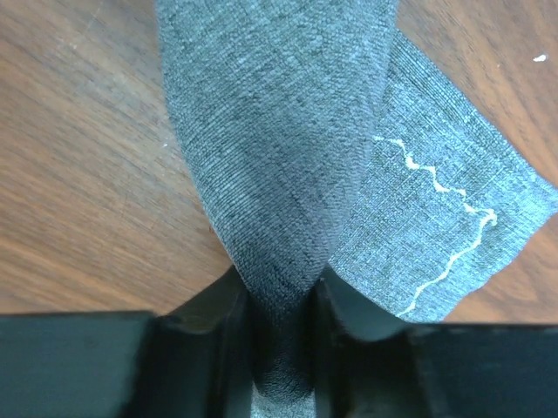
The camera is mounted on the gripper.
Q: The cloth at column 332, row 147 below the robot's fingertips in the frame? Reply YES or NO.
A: NO
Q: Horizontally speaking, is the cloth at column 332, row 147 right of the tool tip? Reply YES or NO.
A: YES
